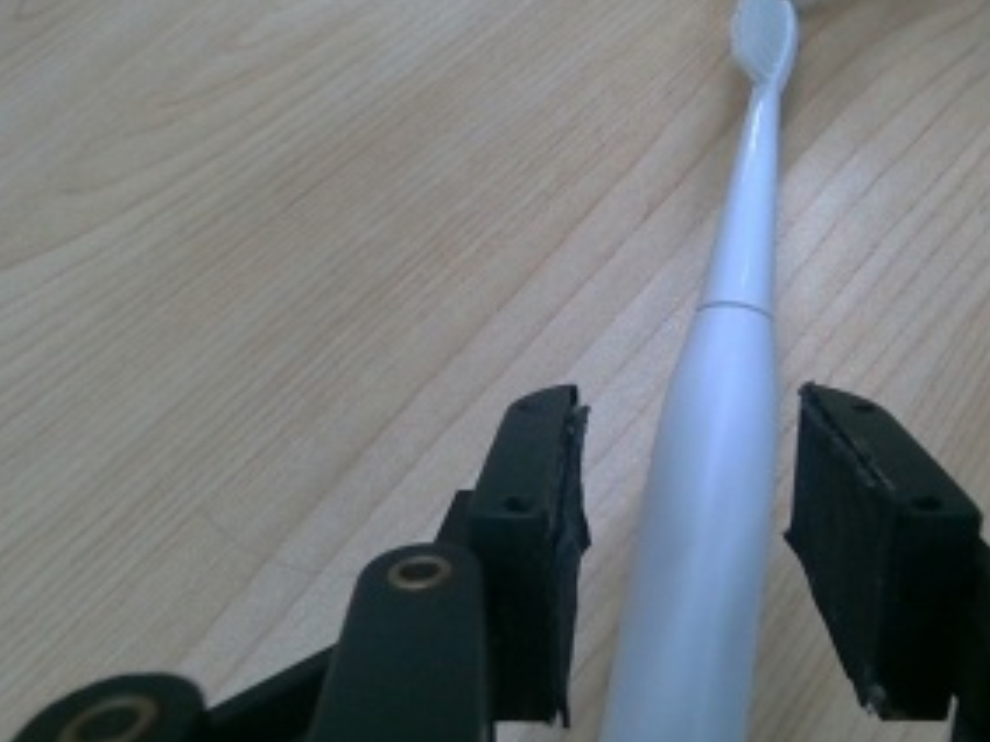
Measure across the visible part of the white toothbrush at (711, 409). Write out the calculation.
Physical size ≈ 2.2 cm
Endpoints: (665, 403), (776, 419)
Size in the image = √((776 − 665)² + (419 − 403)²) = 112 px
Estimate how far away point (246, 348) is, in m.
0.169
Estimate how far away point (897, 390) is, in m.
0.162
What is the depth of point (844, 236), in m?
0.173
